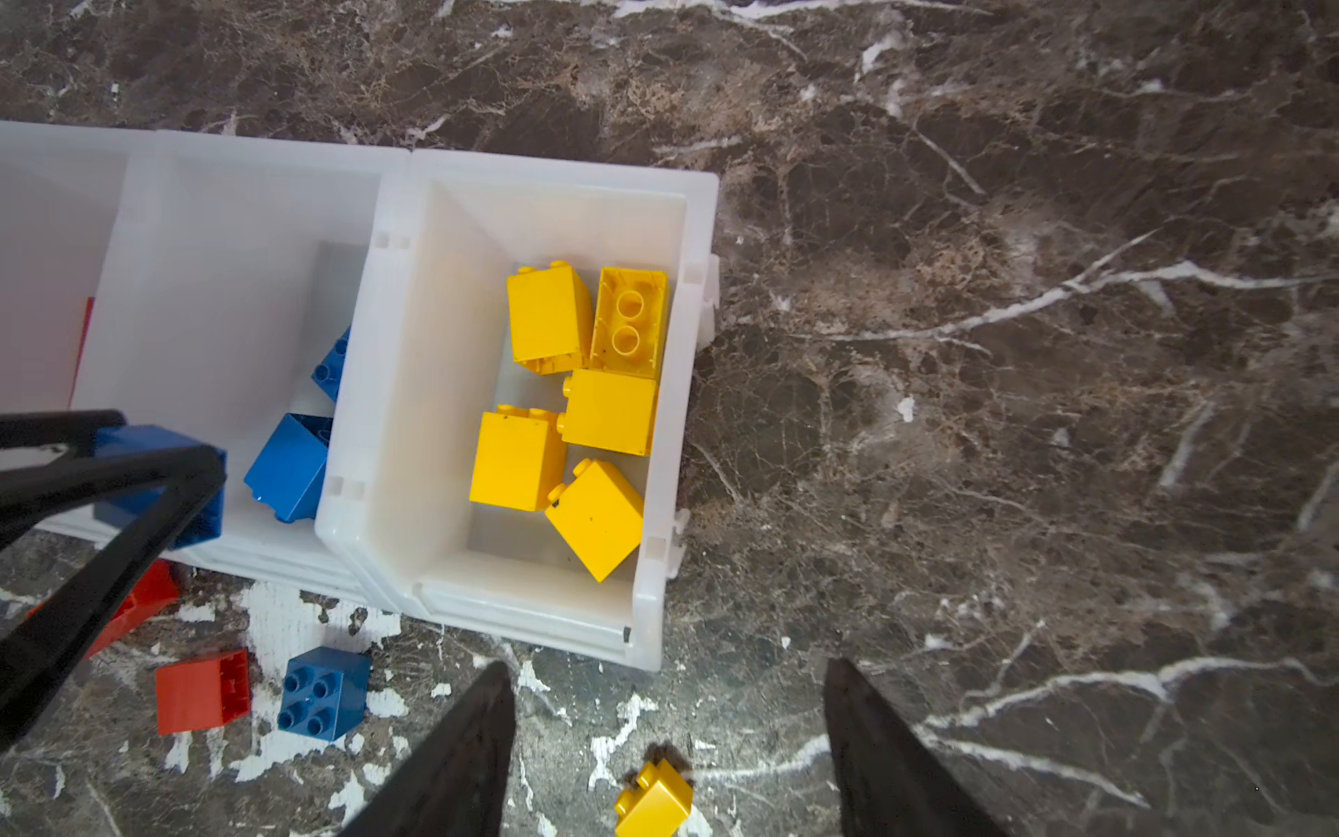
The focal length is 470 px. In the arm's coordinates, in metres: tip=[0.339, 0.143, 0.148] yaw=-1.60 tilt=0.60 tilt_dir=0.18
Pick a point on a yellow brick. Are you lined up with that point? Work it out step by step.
Yellow brick: at (523, 448)
Spot straight below the gripper: (703, 565)
Offset right in the image ~ -0.078 m
Offset up in the image ~ 0.052 m
Image right, in the arm's axes = (cos(yaw), sin(yaw)) = (cos(-1.60), sin(-1.60)) = (-0.029, -1.000)
Image up, in the arm's axes = (-sin(yaw), cos(yaw)) = (1.000, -0.029)
Move = offset right * image right + offset up * image up = -0.078 * (-0.029, -1.000) + 0.052 * (1.000, -0.029) = (0.054, 0.076) m
Target = tip + move = (0.339, 0.143) + (0.054, 0.076) = (0.393, 0.219) m
Distance to move = sqrt(0.054**2 + 0.076**2) = 0.093 m
Lined up (within 0.02 m)? 0.093 >= 0.02, so no
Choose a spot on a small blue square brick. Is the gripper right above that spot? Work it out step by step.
Small blue square brick: at (323, 702)
Spot straight below the gripper: (703, 565)
Offset right in the image ~ -0.186 m
Offset up in the image ~ -0.061 m
Image right, in the arm's axes = (cos(yaw), sin(yaw)) = (cos(-1.60), sin(-1.60)) = (-0.029, -1.000)
Image up, in the arm's axes = (-sin(yaw), cos(yaw)) = (1.000, -0.029)
Move = offset right * image right + offset up * image up = -0.186 * (-0.029, -1.000) + (-0.061) * (1.000, -0.029) = (-0.056, 0.188) m
Target = tip + move = (0.339, 0.143) + (-0.056, 0.188) = (0.283, 0.331) m
Distance to move = sqrt((-0.056)**2 + 0.188**2) = 0.196 m
Lined up (within 0.02 m)? 0.196 >= 0.02, so no
